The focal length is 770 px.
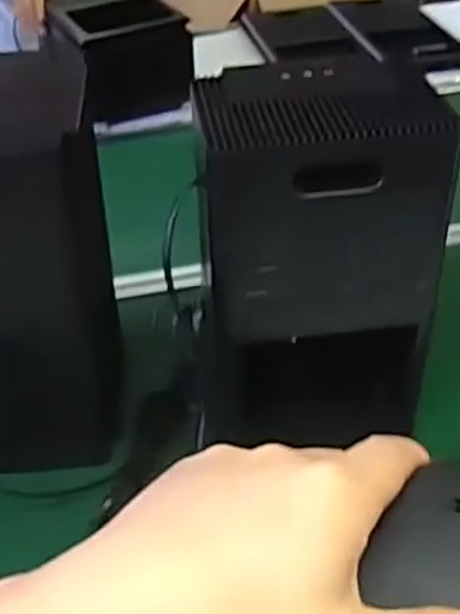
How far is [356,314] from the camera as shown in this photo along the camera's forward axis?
0.64 m

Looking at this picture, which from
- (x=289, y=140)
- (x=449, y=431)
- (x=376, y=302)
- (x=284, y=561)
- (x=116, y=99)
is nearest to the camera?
(x=284, y=561)

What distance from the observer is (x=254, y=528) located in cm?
21.5

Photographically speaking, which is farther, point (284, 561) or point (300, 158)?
point (300, 158)

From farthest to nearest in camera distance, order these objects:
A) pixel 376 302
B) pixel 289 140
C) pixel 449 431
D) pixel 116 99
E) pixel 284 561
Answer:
pixel 116 99 > pixel 449 431 > pixel 376 302 > pixel 289 140 > pixel 284 561

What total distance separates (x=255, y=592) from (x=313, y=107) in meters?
0.45

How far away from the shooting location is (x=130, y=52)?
1.22m

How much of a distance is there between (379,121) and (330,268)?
121mm

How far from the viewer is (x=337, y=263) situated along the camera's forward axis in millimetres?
612

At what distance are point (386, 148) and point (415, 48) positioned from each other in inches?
40.31

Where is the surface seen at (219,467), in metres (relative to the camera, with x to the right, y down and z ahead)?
(-0.003, 0.050, 0.247)

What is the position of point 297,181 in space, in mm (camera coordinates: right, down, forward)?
(51, -94, 568)

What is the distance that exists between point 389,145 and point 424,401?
30.8 centimetres

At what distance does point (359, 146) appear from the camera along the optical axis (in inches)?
22.12

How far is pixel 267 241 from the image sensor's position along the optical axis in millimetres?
592

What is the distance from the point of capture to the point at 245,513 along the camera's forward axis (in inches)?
8.64

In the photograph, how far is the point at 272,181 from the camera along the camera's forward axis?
56.4cm

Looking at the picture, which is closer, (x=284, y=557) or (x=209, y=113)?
(x=284, y=557)

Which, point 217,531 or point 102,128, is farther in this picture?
point 102,128

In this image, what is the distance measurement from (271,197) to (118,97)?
0.76 meters

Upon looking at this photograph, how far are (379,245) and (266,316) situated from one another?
0.11 meters

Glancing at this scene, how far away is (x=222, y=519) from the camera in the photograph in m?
0.22

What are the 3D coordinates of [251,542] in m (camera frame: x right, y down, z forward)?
(0.006, 0.062, 0.212)
